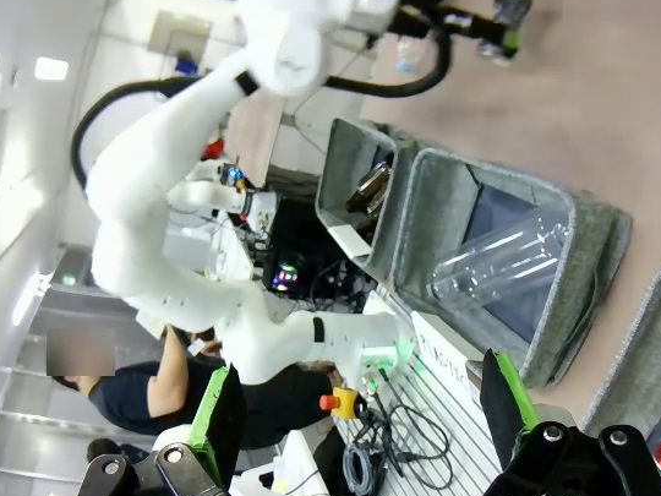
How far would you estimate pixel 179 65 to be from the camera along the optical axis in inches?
211.75

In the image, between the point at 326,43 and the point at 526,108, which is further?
the point at 526,108

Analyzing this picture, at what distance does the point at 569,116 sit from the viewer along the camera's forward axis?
1.601 feet

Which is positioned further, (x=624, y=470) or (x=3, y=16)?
(x=3, y=16)

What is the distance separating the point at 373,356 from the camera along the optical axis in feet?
3.161

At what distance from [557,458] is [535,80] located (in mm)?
585

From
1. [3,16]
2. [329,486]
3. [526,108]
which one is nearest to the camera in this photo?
[526,108]

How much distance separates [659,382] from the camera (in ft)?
1.051

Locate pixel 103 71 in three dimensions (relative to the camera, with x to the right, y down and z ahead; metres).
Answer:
(-2.988, -2.334, 5.021)

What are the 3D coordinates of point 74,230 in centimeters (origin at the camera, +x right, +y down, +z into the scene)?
(-360.7, -27.3, 555.3)

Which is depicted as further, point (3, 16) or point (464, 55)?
point (3, 16)

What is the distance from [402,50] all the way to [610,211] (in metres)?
0.600

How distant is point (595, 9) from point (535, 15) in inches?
4.47

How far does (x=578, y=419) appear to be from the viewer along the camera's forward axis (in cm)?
41.8

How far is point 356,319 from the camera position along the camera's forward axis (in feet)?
3.248

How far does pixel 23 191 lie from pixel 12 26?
67.74 inches

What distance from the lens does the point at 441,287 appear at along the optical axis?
0.655 m

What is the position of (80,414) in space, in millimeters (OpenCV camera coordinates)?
(-2253, 1454, 3346)

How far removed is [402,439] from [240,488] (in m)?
0.557

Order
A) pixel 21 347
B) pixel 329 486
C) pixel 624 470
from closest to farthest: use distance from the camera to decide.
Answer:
1. pixel 624 470
2. pixel 329 486
3. pixel 21 347

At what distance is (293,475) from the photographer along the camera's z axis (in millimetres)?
1144

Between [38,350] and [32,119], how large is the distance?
7.472ft

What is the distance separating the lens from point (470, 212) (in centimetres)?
62.7
